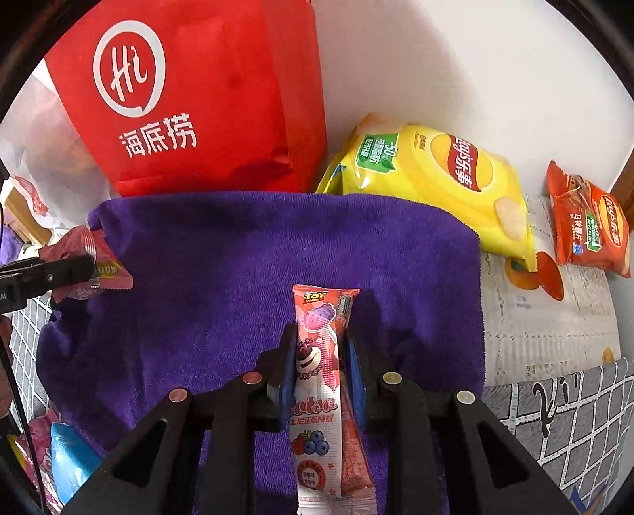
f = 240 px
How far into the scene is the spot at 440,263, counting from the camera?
Approximately 12.7 cm.
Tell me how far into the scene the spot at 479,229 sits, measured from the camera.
About 14.8 cm from the camera.
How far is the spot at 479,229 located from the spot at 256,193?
roughly 16.1 cm
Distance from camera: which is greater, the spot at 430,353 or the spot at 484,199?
My answer is the spot at 484,199.
